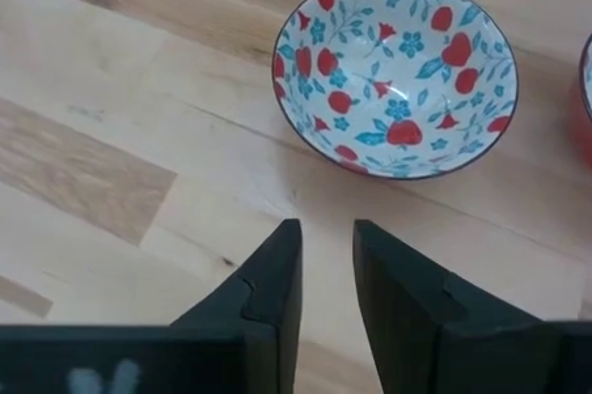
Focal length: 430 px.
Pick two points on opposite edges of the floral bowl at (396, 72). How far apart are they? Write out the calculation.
Actual size ≈ 11.9 cm
Opposite edges: (273, 76), (516, 76)
Size in pixels = 516 − 273 = 243 px
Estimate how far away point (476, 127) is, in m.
0.212
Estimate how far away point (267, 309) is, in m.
0.062
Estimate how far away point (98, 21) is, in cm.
29.2
